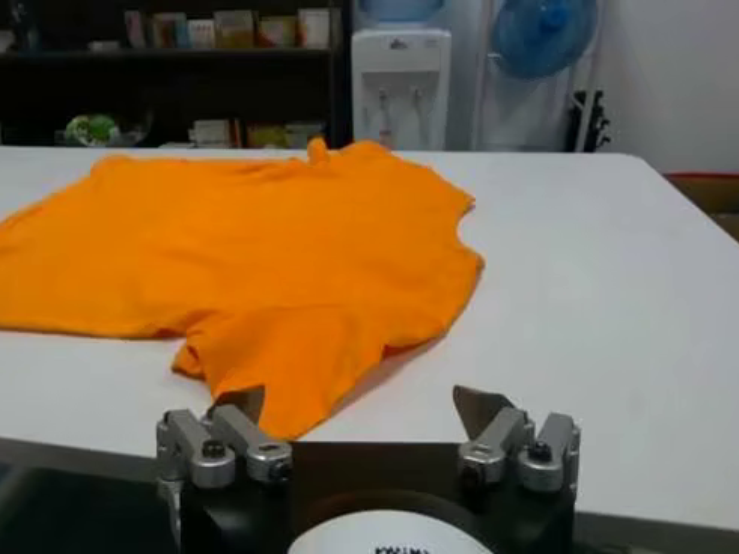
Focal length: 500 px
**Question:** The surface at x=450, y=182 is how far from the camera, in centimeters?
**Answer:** Roughly 66.9cm from the viewpoint.

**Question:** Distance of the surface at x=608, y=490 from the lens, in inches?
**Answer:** 10.8in or so.

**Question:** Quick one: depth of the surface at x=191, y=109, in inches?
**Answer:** Somewhere near 77.5in.

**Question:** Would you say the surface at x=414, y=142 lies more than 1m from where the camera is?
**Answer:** Yes.

